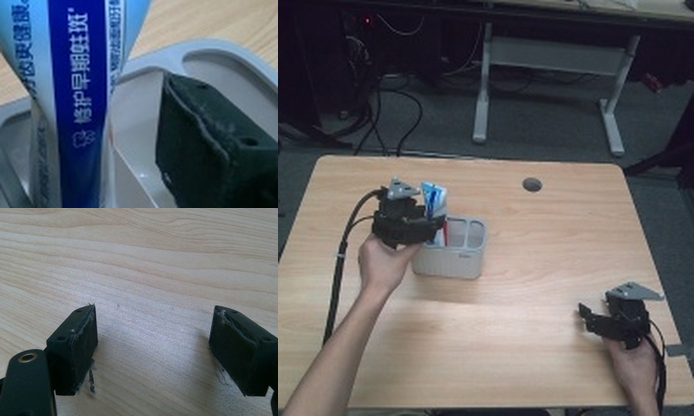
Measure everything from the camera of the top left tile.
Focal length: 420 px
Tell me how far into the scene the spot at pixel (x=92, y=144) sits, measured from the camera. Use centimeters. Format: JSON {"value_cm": 9.5}
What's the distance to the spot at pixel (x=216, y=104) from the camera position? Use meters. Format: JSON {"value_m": 0.094}
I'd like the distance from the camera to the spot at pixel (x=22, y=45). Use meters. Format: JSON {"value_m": 0.080}
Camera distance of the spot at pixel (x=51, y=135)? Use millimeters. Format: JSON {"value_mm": 92}
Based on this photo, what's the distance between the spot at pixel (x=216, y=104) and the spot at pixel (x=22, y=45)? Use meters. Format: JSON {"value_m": 0.042}
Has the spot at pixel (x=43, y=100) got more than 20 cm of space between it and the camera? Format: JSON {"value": false}
